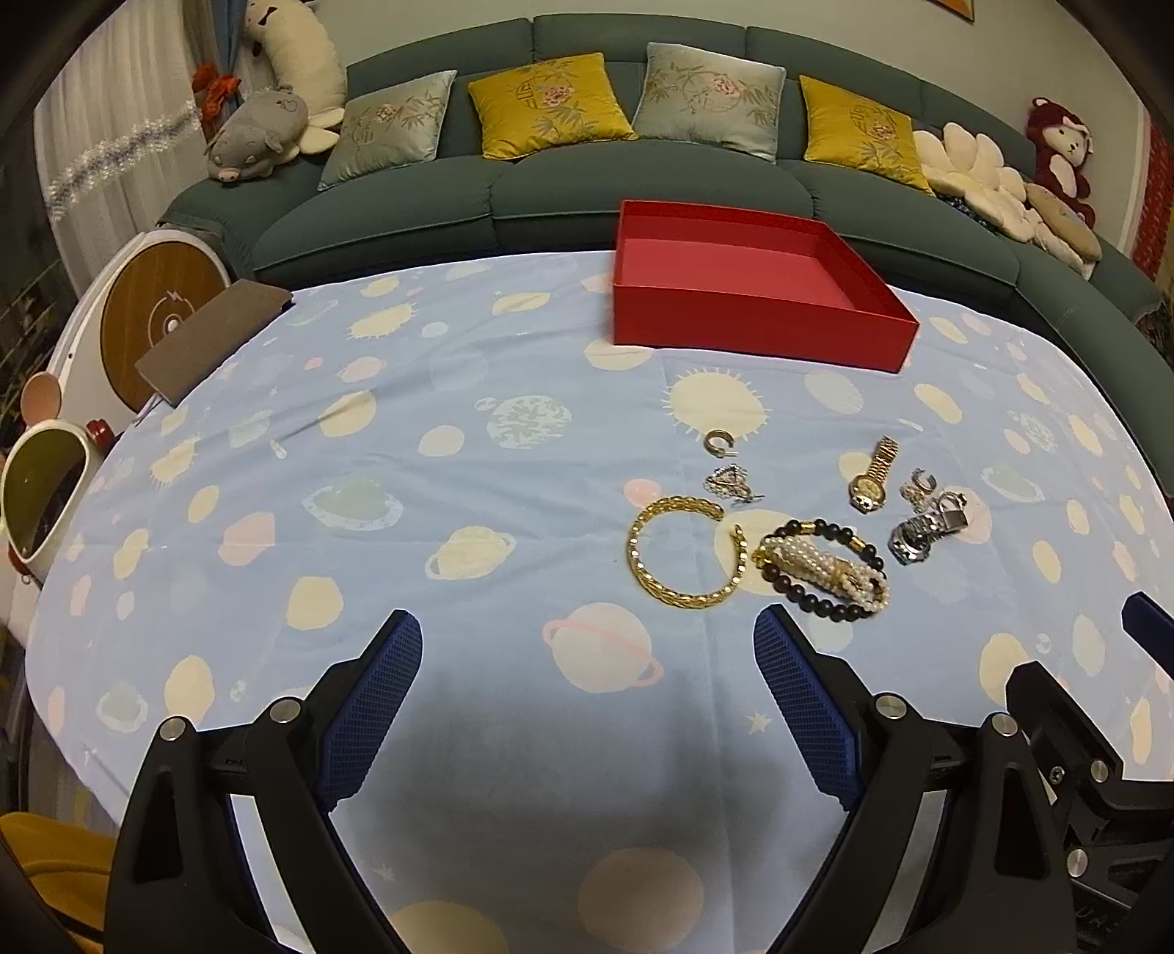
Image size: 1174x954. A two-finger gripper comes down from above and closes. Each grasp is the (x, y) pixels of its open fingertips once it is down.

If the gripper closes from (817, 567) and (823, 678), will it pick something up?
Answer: No

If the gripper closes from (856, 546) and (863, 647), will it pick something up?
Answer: Yes

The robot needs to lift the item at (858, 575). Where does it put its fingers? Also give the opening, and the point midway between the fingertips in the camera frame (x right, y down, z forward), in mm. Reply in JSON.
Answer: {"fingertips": [[744, 559], [896, 592]], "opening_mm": 83, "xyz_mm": [112, 40, 193]}

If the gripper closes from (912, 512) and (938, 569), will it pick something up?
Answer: Yes

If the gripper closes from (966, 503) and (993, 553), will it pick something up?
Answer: No

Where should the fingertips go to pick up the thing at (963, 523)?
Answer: [[919, 508], [948, 570]]

